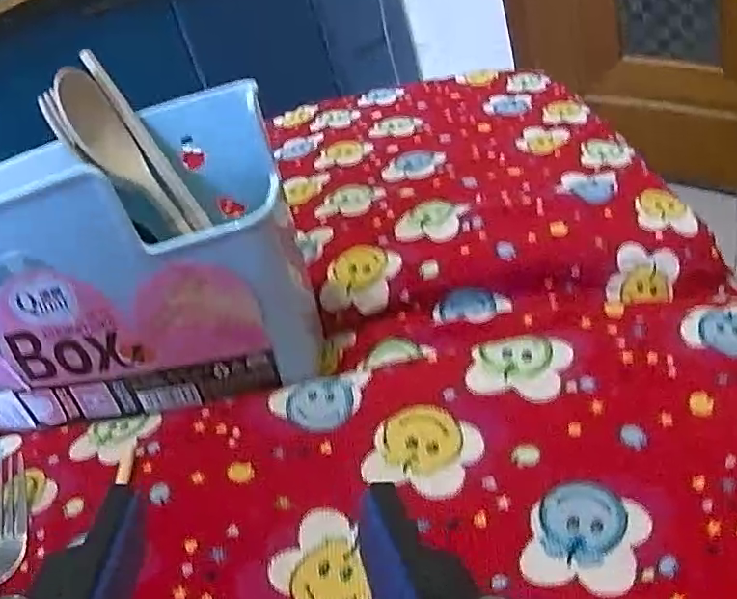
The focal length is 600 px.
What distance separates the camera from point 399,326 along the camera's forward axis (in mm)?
270

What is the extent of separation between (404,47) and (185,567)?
156.9 cm

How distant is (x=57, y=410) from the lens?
234mm

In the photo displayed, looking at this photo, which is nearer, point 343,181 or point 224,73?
point 343,181

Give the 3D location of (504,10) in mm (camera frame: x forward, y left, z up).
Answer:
(1344, -369, 723)

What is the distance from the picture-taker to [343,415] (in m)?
0.208

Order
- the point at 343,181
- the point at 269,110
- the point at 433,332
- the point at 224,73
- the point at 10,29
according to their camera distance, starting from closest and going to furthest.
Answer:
the point at 433,332
the point at 343,181
the point at 10,29
the point at 224,73
the point at 269,110

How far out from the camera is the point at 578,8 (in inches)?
49.00

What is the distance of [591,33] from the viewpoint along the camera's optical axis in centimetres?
127.0

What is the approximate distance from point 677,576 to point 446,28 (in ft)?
5.182

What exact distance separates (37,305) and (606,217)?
261 mm

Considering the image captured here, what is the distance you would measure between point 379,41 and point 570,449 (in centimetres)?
143.2

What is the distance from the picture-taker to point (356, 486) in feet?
0.595

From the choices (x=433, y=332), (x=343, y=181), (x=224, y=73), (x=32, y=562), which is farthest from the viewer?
(x=224, y=73)

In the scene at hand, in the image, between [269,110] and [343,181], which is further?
[269,110]

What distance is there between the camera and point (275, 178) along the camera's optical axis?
220 mm

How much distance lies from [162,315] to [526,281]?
0.161 metres

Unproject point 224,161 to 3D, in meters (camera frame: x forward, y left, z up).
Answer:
(0.239, 0.059, 0.059)

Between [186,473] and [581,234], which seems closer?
[186,473]

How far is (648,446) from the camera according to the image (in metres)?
0.171

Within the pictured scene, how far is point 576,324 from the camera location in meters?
0.225

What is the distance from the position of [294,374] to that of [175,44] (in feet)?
2.903

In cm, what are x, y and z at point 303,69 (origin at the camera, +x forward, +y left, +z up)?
(120.9, 12.4, 49.7)
